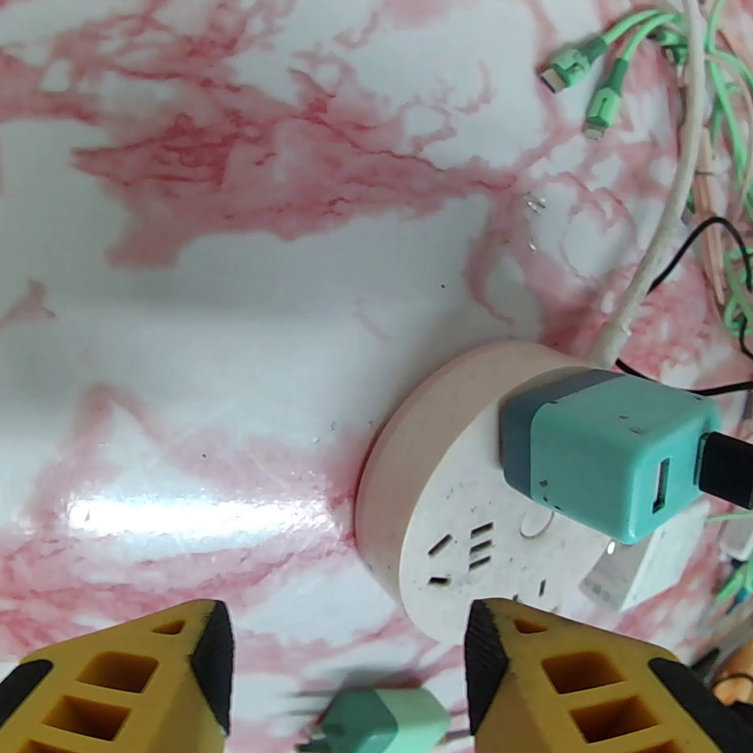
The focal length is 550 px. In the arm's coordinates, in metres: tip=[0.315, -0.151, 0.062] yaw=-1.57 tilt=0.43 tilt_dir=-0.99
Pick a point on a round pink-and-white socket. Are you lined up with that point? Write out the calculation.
Round pink-and-white socket: at (459, 538)
Going straight down, the gripper lands at: (239, 477)
Offset right in the picture ≈ 0.053 m
Offset up in the picture ≈ -0.015 m
Picture right, in the arm's axes = (cos(yaw), sin(yaw)) = (cos(-1.57), sin(-1.57)) = (0.001, -1.000)
Picture up, in the arm's axes = (-sin(yaw), cos(yaw)) = (1.000, 0.001)
Move = offset right × picture right + offset up × picture up = 0.053 × (0.001, -1.000) + (-0.015) × (1.000, 0.001) = (-0.015, -0.053) m
Target = tip + move = (0.315, -0.151) + (-0.015, -0.053) = (0.300, -0.204) m
Length of the move = √((-0.015)² + (-0.053)²) = 0.055 m
Lined up (within 0.02 m)? 0.055 ≥ 0.02, so no
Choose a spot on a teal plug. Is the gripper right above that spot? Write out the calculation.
Teal plug: at (603, 459)
Going straight down, the gripper lands at: (239, 477)
Offset right in the picture ≈ 0.060 m
Offset up in the picture ≈ 0.023 m
Picture right, in the arm's axes = (cos(yaw), sin(yaw)) = (cos(-1.57), sin(-1.57)) = (0.001, -1.000)
Picture up, in the arm's axes = (-sin(yaw), cos(yaw)) = (1.000, 0.001)
Move = offset right × picture right + offset up × picture up = 0.060 × (0.001, -1.000) + 0.023 × (1.000, 0.001) = (0.023, -0.060) m
Target = tip + move = (0.315, -0.151) + (0.023, -0.060) = (0.338, -0.211) m
Length of the move = √(0.023² + (-0.060)²) = 0.064 m
Lined up (within 0.02 m)? 0.064 ≥ 0.02, so no
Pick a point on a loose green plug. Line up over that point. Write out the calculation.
Loose green plug: at (377, 719)
Going straight down, the gripper lands at: (239, 477)
Offset right in the picture ≈ 0.038 m
Offset up in the picture ≈ -0.104 m
Picture right, in the arm's axes = (cos(yaw), sin(yaw)) = (cos(-1.57), sin(-1.57)) = (0.001, -1.000)
Picture up, in the arm's axes = (-sin(yaw), cos(yaw)) = (1.000, 0.001)
Move = offset right × picture right + offset up × picture up = 0.038 × (0.001, -1.000) + (-0.104) × (1.000, 0.001) = (-0.104, -0.038) m
Target = tip + move = (0.315, -0.151) + (-0.104, -0.038) = (0.211, -0.189) m
Length of the move = √((-0.104)² + (-0.038)²) = 0.111 m
Lined up before the move (within 0.02 m)? 0.111 ≥ 0.02, so no
